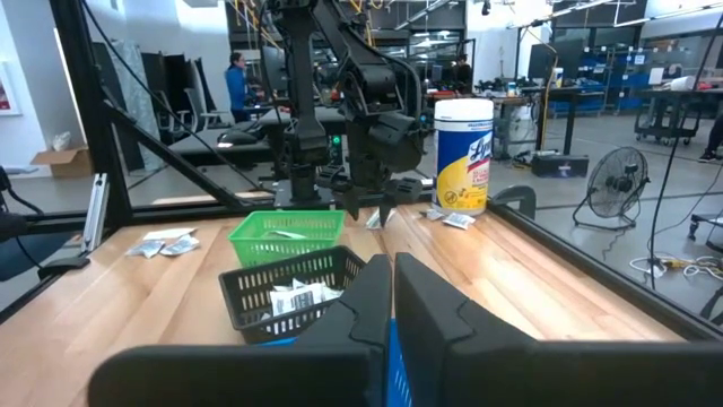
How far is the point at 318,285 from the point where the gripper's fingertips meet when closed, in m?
0.310

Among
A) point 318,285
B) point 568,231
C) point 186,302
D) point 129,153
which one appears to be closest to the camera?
point 318,285

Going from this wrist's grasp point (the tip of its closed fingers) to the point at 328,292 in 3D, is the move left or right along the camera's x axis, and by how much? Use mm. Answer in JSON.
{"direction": "left", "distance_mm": 46}

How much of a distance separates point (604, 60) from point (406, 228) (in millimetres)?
4996

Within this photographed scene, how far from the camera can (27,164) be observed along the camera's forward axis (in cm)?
385.8

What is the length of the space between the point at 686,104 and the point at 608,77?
3.651 feet

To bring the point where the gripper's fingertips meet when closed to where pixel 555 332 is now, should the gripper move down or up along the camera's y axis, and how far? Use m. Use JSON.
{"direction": "down", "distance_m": 0.115}

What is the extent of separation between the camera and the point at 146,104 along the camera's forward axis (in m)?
3.597

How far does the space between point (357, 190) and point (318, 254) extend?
209 mm

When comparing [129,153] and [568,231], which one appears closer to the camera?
[568,231]

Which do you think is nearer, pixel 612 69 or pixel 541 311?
pixel 541 311

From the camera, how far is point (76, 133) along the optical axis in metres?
4.154

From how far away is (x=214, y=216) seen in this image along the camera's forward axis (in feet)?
2.437

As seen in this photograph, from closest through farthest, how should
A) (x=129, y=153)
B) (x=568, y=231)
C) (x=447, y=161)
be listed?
(x=447, y=161), (x=568, y=231), (x=129, y=153)

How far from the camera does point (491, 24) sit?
436.7cm

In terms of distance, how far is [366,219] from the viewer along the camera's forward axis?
0.707 metres

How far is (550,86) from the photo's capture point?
11.470ft

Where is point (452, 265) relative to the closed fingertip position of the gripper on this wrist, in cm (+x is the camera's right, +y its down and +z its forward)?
(12.1, 6.8, 41.4)

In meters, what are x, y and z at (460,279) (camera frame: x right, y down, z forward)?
(0.133, 0.100, 0.485)

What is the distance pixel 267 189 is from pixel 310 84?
28.3 cm

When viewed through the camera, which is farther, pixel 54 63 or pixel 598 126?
pixel 598 126

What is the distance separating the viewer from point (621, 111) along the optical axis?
14.666 feet

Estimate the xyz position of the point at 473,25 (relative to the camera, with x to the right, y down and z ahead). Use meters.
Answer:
(1.381, -2.175, 4.410)

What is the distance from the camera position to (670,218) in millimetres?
2411

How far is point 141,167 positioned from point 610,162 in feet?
13.768

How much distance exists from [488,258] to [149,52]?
14.375 feet

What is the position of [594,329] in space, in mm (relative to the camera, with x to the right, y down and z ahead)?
(245, 130, 377)
